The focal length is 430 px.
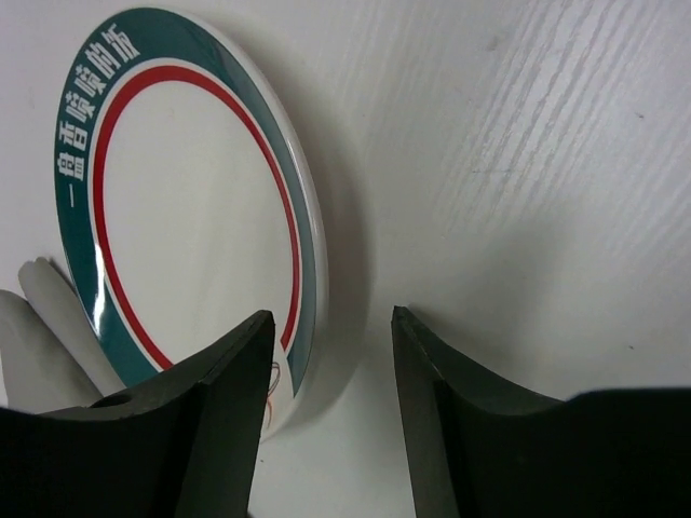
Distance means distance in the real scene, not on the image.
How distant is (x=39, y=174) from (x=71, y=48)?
0.11 m

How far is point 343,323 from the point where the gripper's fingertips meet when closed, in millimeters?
22

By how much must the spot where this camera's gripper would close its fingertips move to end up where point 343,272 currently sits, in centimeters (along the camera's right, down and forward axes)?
(0.4, -1.5, 1.6)

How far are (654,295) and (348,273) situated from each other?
97mm

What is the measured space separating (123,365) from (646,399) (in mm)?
266

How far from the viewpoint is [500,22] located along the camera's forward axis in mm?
116

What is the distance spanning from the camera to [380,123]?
14.3cm

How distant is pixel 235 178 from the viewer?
7.45 inches

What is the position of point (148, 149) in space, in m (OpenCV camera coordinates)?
(-0.101, -0.057, 0.216)

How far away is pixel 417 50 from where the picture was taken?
5.17 inches

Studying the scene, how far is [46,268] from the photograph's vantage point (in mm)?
318

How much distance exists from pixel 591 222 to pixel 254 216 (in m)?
0.13

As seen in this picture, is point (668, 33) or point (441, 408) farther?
point (668, 33)

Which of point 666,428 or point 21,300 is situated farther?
point 21,300

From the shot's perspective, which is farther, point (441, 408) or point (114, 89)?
point (114, 89)

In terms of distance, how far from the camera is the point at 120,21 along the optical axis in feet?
0.57

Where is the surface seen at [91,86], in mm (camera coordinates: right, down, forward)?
(-126, -86, 208)

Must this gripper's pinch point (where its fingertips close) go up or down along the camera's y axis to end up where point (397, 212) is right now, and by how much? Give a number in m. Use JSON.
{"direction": "up", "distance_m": 0.036}

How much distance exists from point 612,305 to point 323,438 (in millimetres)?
132

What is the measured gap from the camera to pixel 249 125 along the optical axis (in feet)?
0.54

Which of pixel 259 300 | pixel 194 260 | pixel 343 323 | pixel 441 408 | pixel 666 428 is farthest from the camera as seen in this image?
pixel 194 260

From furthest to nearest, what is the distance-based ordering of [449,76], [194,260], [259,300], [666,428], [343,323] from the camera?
[194,260] → [259,300] → [343,323] → [449,76] → [666,428]

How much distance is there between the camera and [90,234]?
9.72 inches

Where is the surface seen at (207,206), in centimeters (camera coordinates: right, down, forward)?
(-6.7, -2.7, 20.5)

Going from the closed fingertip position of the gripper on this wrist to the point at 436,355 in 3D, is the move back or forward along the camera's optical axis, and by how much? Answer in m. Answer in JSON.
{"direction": "back", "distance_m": 0.053}

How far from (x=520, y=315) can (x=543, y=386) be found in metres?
0.02

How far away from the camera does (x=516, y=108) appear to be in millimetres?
118
